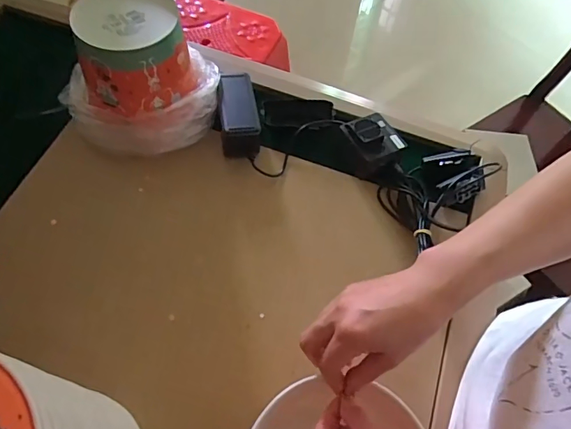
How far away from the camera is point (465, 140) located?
68.2cm

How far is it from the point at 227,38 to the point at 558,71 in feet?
2.779

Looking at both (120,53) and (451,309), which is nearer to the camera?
(451,309)

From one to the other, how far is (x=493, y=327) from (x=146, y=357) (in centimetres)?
41.5

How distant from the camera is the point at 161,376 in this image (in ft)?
1.633

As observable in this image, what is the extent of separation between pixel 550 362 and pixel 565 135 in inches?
39.75

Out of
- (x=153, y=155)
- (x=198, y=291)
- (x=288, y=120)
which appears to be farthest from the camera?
(x=288, y=120)

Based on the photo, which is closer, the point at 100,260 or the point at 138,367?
the point at 138,367

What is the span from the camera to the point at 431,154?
0.644m

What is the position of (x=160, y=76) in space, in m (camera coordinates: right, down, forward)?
(-0.160, -0.177, 0.565)

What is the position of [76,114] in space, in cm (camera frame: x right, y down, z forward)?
(-28.9, -13.8, 60.9)

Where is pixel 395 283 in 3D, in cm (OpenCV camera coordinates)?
(8.8, 5.5, 35.4)

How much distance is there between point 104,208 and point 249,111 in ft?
0.802

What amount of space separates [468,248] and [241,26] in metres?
0.878

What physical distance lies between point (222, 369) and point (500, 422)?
11.51 inches

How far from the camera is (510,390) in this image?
0.349 metres

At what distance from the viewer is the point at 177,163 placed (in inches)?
24.49

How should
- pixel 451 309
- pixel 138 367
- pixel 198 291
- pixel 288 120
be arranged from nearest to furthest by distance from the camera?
pixel 451 309 < pixel 138 367 < pixel 198 291 < pixel 288 120

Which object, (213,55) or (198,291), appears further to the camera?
(213,55)

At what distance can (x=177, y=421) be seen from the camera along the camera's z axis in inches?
18.86

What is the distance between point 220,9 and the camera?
1.074m

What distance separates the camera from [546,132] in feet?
3.779

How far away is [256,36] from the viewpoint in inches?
40.92
